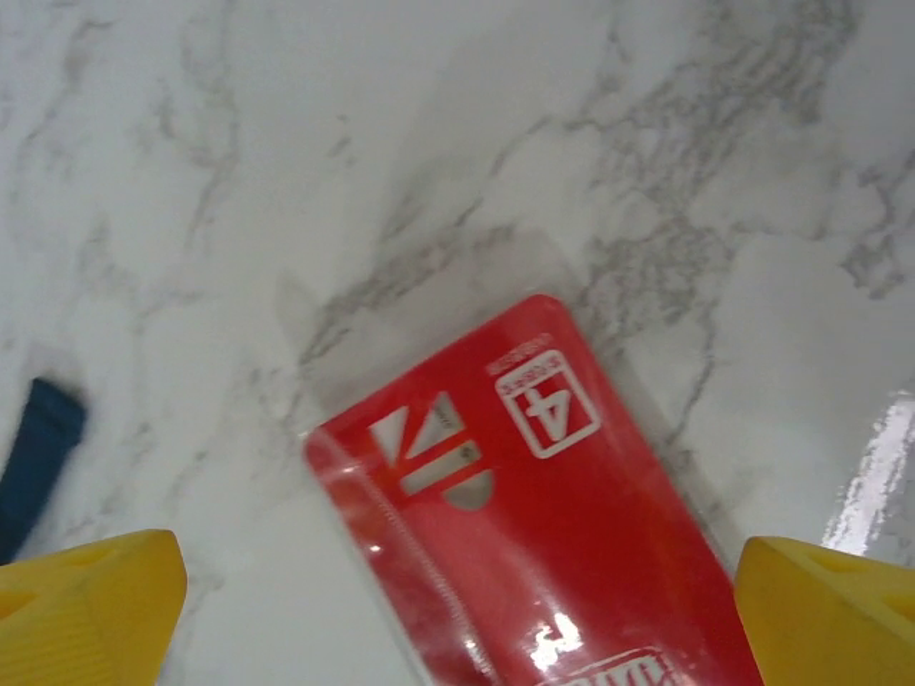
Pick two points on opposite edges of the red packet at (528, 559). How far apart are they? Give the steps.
Physical size ≈ 7.9 cm
Endpoints: (407, 631), (666, 477)
Apparent size = √((666 − 407)² + (631 − 477)²) = 301 px
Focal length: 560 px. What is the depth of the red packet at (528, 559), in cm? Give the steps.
Depth = focal length × physical size ÷ apparent size = 560 × 7.9 ÷ 301 = 14.7 cm
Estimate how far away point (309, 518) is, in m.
0.163
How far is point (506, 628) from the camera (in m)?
0.140
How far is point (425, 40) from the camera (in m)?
0.150
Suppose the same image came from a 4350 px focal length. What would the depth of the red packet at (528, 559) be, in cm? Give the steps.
Depth = focal length × physical size ÷ apparent size = 4350 × 7.9 ÷ 301 = 114.2 cm
